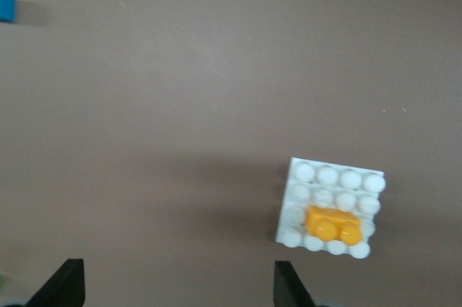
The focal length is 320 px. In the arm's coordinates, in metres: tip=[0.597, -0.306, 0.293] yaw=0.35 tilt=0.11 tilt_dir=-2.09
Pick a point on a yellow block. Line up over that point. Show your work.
Yellow block: at (328, 224)
Where the gripper would land: (211, 155)
Error right in the picture ≈ 0.152 m
Error up in the picture ≈ -0.081 m
Picture right, in the arm's axes = (cos(yaw), sin(yaw)) = (cos(0.35), sin(0.35)) = (0.939, 0.343)
Picture up, in the arm's axes = (-sin(yaw), cos(yaw)) = (-0.343, 0.939)
Move = error right · picture right + error up · picture up = 0.152 · (0.939, 0.343) + (-0.081) · (-0.343, 0.939) = (0.171, -0.024) m
New position = tip + move = (0.597, -0.306) + (0.171, -0.024) = (0.768, -0.330) m
Length of the move = √(0.171² + (-0.024)²) = 0.173 m
Lined up to begin with (within 0.02 m)? 0.173 ≥ 0.02, so no
